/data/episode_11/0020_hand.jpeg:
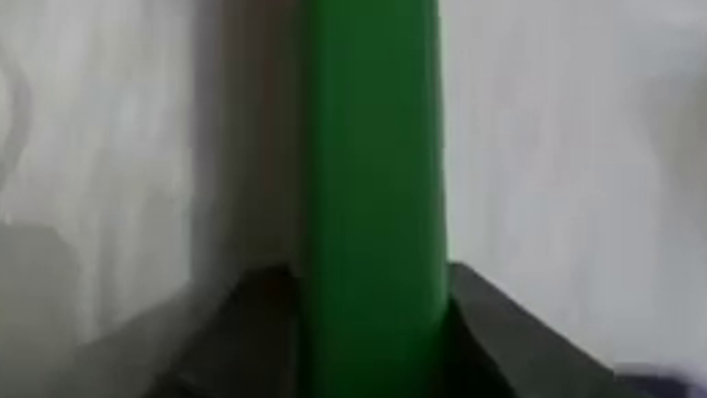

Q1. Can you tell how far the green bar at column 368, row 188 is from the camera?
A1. 92 mm

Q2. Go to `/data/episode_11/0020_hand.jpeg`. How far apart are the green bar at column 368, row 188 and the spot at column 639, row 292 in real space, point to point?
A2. 66 mm

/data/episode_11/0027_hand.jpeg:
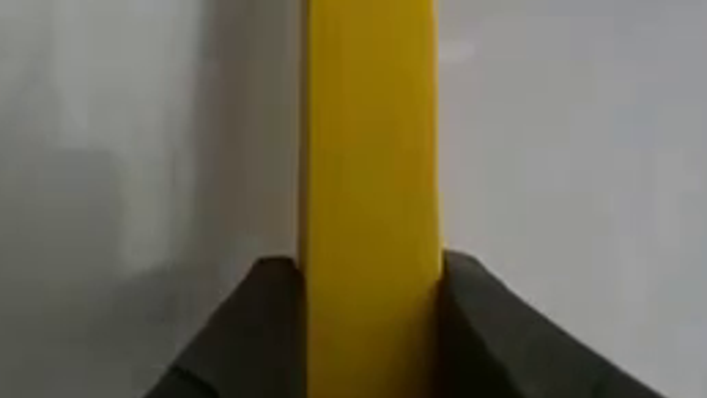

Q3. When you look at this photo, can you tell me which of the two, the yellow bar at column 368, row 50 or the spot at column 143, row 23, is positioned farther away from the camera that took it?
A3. the spot at column 143, row 23

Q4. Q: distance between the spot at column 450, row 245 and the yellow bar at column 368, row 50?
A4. 47 mm

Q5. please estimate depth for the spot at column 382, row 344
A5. 98 mm

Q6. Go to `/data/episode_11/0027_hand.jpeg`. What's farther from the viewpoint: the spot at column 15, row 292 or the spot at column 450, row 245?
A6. the spot at column 450, row 245

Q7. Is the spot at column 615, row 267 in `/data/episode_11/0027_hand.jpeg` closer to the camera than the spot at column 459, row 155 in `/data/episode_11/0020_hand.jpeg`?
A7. no

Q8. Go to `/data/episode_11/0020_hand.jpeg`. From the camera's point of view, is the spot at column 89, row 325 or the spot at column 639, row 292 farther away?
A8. the spot at column 639, row 292

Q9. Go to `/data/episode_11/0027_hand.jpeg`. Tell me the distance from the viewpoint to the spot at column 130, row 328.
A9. 121 mm

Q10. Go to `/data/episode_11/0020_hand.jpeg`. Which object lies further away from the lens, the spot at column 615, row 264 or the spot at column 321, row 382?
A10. the spot at column 615, row 264

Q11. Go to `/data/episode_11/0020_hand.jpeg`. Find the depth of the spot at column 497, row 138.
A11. 134 mm

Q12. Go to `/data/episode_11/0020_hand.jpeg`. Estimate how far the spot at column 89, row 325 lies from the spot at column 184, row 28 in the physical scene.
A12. 40 mm

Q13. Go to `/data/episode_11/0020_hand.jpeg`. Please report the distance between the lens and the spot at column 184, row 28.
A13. 115 mm

